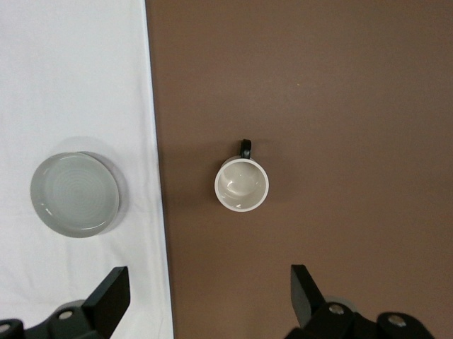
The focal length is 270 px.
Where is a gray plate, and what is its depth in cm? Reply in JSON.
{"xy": [75, 193], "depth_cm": 57.1}
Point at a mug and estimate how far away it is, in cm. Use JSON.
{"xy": [242, 185], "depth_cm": 56.3}
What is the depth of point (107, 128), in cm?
55.1
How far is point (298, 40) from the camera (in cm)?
51.3
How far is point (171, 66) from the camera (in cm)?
52.7
